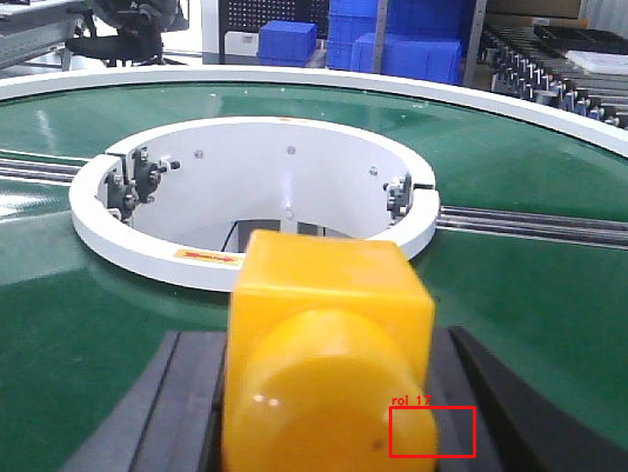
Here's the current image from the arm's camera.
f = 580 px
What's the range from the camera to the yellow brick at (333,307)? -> Approx. 0.10 m
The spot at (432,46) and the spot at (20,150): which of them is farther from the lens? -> The spot at (432,46)
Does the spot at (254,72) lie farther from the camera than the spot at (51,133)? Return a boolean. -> True
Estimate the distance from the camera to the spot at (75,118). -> Approx. 1.30 m
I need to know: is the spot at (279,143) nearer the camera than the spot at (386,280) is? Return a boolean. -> False
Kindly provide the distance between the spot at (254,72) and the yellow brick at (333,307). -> Approx. 1.68 m
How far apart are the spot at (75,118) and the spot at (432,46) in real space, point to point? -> Approx. 1.63 m
